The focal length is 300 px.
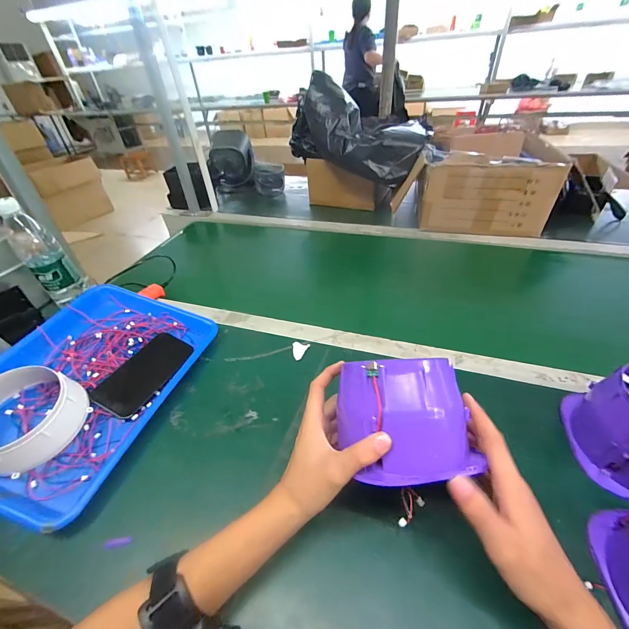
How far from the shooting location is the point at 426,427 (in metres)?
0.282

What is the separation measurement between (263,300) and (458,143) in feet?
2.731

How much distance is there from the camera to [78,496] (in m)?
0.348

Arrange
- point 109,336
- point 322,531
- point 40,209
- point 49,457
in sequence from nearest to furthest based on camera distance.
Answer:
1. point 322,531
2. point 49,457
3. point 109,336
4. point 40,209

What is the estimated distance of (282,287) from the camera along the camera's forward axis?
1.244 meters

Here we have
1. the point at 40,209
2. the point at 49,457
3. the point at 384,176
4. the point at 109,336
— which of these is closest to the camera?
the point at 49,457

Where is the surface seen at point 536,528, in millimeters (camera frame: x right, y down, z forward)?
(169, 163, 232)

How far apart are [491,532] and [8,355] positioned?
629 mm

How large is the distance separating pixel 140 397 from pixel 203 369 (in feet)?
0.309

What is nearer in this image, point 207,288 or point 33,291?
point 33,291

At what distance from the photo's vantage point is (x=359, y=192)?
0.917 m

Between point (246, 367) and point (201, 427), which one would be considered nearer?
point (201, 427)

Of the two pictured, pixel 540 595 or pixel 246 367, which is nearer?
pixel 540 595

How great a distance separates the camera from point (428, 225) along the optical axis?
79.4cm

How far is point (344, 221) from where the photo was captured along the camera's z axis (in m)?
1.009

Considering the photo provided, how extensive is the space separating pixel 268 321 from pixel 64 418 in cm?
31.7

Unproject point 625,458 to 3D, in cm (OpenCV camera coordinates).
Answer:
(31.9, 14.8, 31.3)

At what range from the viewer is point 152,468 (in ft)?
1.237

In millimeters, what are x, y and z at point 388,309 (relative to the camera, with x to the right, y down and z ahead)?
(297, -20, 1230)

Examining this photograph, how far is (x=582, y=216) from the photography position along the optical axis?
83.2 cm

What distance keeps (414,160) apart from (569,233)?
0.510 meters

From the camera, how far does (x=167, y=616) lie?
23.6cm

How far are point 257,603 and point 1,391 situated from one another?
0.416 m
